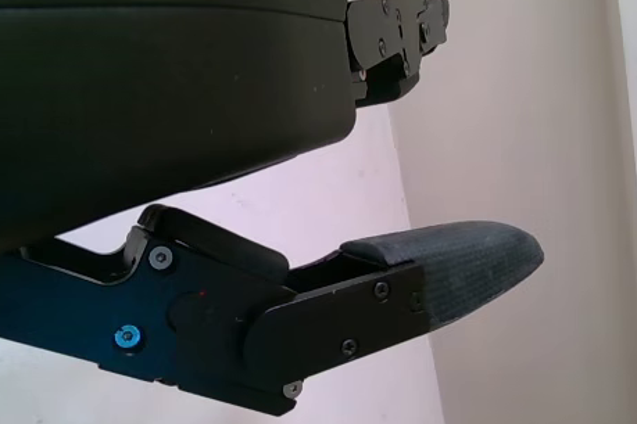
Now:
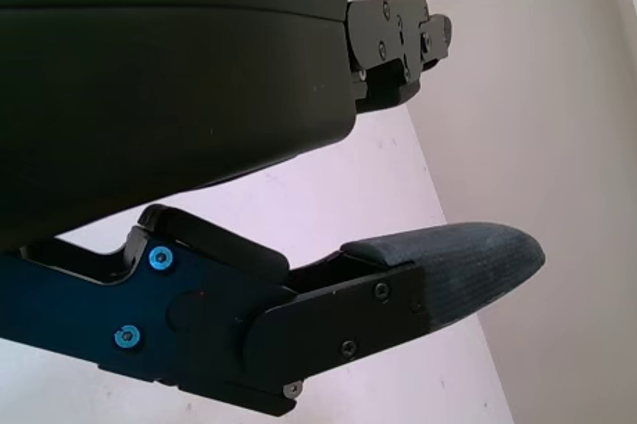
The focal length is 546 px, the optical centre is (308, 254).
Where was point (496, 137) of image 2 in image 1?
[475, 177]
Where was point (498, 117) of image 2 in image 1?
[481, 157]
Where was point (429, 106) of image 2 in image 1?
[415, 135]
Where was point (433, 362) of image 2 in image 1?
[380, 392]
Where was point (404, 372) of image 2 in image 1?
[350, 401]
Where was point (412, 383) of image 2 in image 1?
[356, 413]
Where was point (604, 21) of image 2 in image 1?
[595, 83]
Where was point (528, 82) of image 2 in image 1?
[514, 128]
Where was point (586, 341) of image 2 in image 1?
[531, 386]
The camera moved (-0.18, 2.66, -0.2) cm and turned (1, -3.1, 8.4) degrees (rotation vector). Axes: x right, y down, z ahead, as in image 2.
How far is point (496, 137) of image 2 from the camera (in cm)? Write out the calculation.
Same point in image 1: (475, 177)
Lens distortion: small
Corrected for the turn = (475, 177) rotated by (-1, 3.1, -8.4) degrees = (495, 159)
Shift in y = 159 − 137 = 22 px
Pixels from centre = 159 − 254 = -95 px
Depth = (focal length × move down − pixels from centre × move ahead) / shift = (546 × 2.66 − (-95) × (-0.2)) / 22 = (1452.36 − 19) / 22 = 1433.36 / 22 = 65.2 cm
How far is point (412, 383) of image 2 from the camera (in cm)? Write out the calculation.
Same point in image 1: (356, 413)
Lens distortion: small
Corrected for the turn = (356, 413) rotated by (-1, 3.1, -8.4) degrees = (410, 414)
Shift in y = 414 − 383 = 31 px
Pixels from centre = 414 − 254 = 160 px
Depth = (focal length × move down − pixels from centre × move ahead) / shift = (546 × 2.66 − 160 × (-0.2)) / 31 = (1452.36 − (-32)) / 31 = 1484.36 / 31 = 47.9 cm
